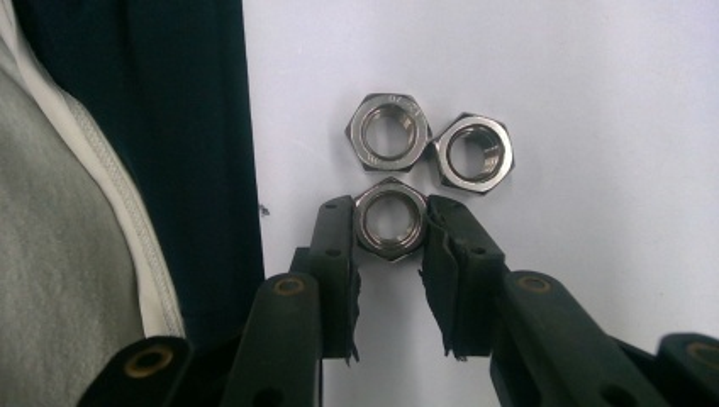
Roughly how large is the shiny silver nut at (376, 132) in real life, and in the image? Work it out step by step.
Physical span ≈ 2.3 cm
Edge pixels: (346, 132), (429, 132)
Span in pixels = 429 − 346 = 83 px
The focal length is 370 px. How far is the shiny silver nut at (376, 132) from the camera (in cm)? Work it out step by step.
Distance from the camera = focal length × physical span / span in pixels = 370 × 2.3 / 83 = 10.3 cm
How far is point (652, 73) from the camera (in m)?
0.11
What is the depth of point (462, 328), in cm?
7.5
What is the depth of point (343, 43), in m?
0.11
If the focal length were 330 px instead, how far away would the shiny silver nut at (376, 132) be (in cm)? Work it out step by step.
Distance from the camera = focal length × physical span / span in pixels = 330 × 2.3 / 83 = 9.1 cm
